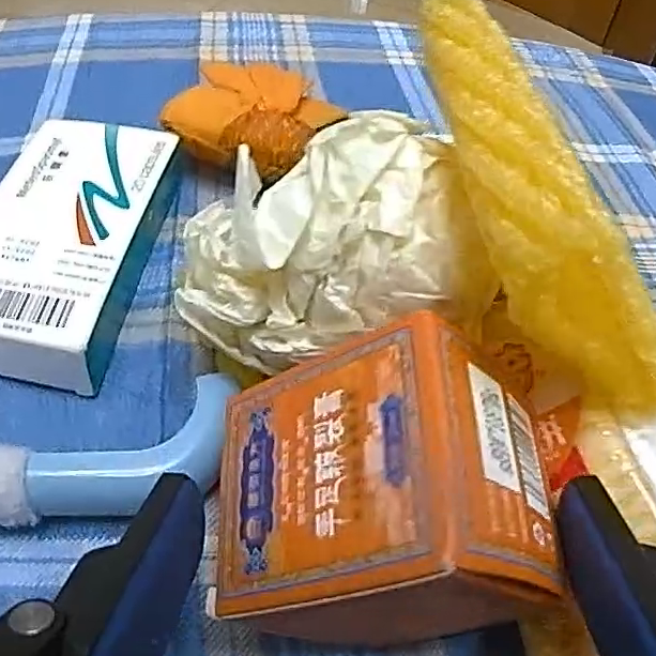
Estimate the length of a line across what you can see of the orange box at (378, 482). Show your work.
True span: about 5.7 cm
Opposite edges: (220, 510), (537, 455)
Span in the image = sqrt((537 - 220)^2 + (510 - 455)^2) = 322 px
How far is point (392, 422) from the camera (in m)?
0.100
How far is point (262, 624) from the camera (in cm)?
10.3
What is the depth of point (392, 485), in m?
0.095
